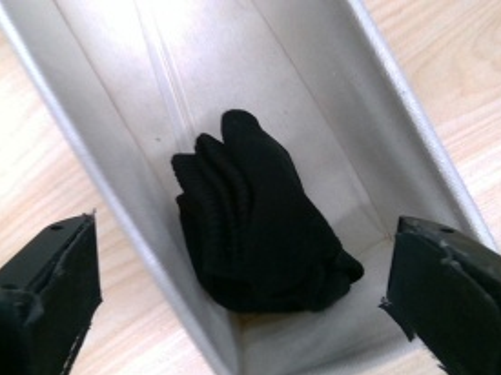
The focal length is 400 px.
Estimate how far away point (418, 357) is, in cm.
22.8
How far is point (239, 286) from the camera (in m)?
0.18
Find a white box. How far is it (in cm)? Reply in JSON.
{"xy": [141, 66], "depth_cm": 22.5}
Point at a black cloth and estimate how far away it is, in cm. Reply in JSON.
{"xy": [296, 272], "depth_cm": 17.3}
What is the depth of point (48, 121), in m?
0.24
